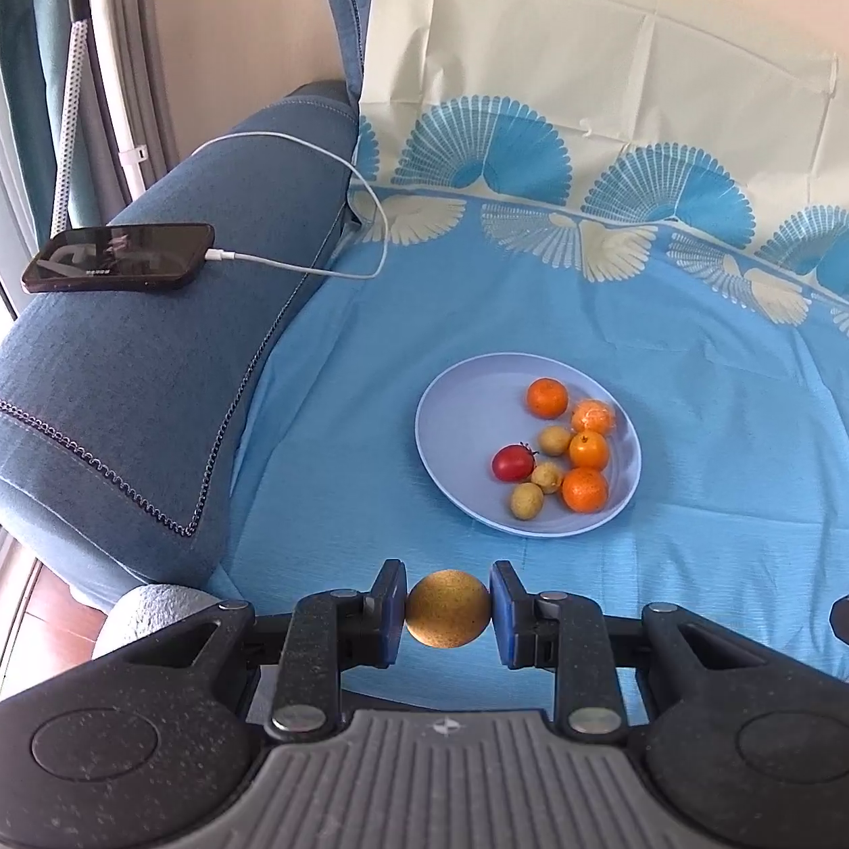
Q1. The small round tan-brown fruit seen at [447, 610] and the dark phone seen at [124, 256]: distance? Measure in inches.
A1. About 14.1 inches.

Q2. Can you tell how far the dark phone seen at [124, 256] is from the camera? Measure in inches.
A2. About 12.1 inches.

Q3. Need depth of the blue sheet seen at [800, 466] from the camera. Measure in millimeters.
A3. About 458 millimeters.

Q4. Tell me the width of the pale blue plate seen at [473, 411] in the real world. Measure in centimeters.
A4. About 19.9 centimeters.

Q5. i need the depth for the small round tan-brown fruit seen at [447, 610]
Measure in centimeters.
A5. About 13.8 centimeters.

